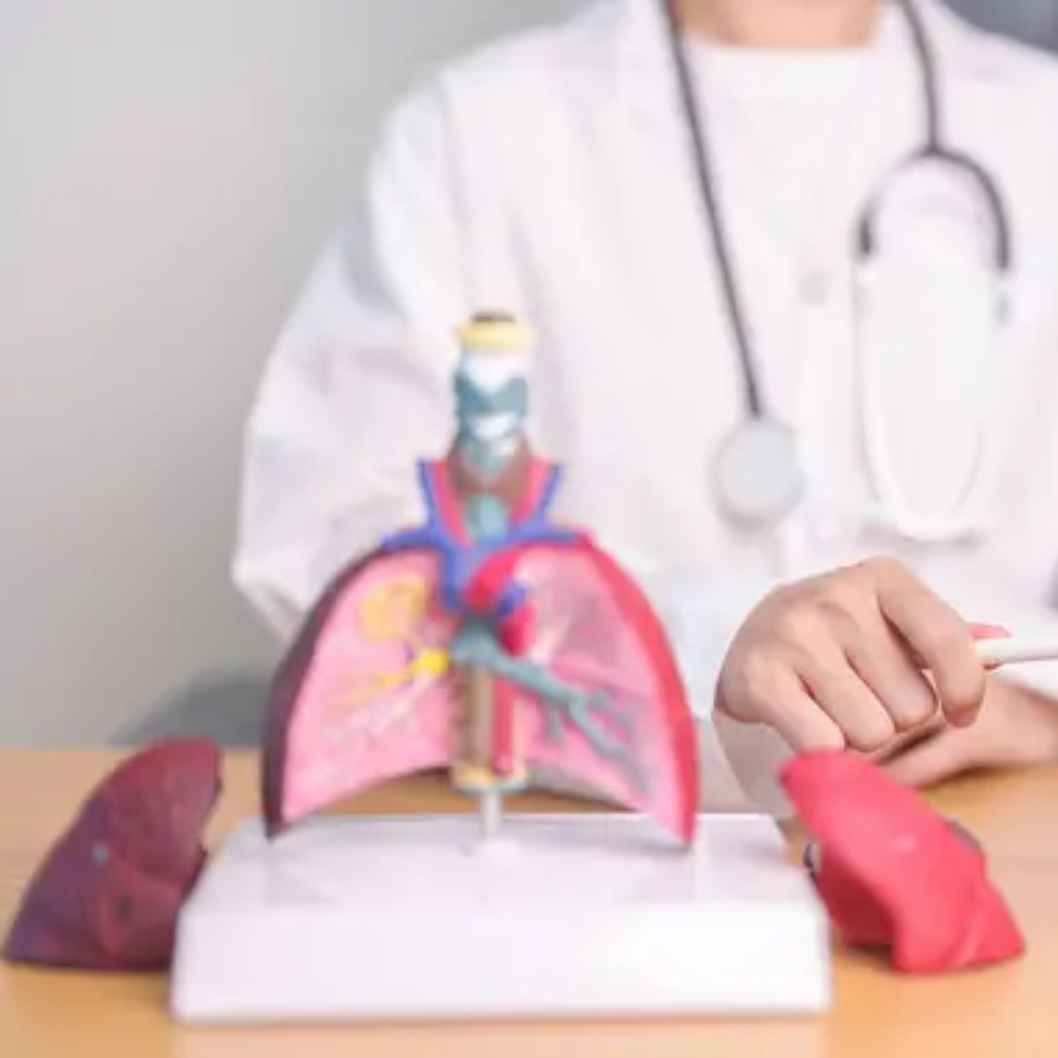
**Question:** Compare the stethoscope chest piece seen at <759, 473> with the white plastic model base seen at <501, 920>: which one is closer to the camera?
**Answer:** The white plastic model base.

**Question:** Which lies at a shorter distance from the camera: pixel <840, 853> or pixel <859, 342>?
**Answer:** Pixel <840, 853>.

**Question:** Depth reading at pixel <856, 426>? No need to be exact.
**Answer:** 1.7 metres.

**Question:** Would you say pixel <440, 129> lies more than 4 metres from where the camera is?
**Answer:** No.

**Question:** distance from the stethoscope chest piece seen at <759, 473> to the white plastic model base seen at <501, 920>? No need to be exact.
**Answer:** 0.7 metres.

